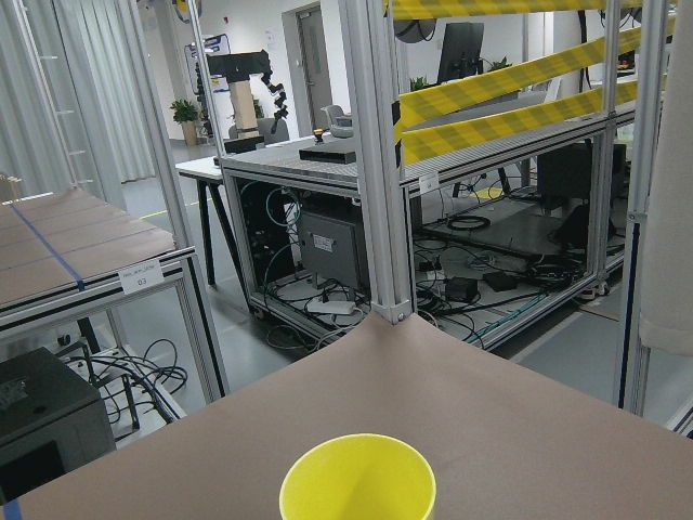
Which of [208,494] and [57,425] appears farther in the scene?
[57,425]

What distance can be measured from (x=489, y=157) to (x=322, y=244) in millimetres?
922

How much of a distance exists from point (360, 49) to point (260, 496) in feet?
1.274

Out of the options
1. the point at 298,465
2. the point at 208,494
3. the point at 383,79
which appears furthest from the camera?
the point at 383,79

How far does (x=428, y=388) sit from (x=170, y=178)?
743 millimetres

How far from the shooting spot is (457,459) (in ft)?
1.242

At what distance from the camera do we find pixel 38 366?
1606mm

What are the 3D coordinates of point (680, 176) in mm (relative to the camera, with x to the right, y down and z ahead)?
(542, -140, 813)

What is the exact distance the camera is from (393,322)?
0.563m

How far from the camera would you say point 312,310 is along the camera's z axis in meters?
2.258

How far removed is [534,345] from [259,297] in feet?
4.255

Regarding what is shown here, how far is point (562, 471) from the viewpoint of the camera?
1.165 ft

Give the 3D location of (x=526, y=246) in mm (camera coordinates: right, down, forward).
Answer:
(963, -83, 2688)

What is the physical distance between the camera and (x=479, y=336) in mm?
1911

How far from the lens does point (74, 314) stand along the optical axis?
94.3 cm

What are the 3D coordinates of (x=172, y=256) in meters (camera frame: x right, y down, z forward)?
(-0.359, -0.012, 1.039)

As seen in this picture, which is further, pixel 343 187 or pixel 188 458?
pixel 343 187

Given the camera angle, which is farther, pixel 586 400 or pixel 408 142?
pixel 408 142

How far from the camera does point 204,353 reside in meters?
1.135

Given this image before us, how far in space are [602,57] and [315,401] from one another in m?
2.051

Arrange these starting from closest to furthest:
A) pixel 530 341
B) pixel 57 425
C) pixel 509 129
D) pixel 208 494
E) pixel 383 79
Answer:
pixel 208 494
pixel 383 79
pixel 57 425
pixel 509 129
pixel 530 341

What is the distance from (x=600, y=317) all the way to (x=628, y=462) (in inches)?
78.20

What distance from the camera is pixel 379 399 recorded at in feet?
1.499
